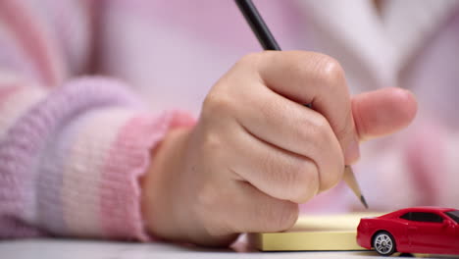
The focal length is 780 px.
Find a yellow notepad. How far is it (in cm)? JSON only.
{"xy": [314, 234], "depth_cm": 29.4}
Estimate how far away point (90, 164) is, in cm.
38.4
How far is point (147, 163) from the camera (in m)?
0.378
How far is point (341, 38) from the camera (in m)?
0.384
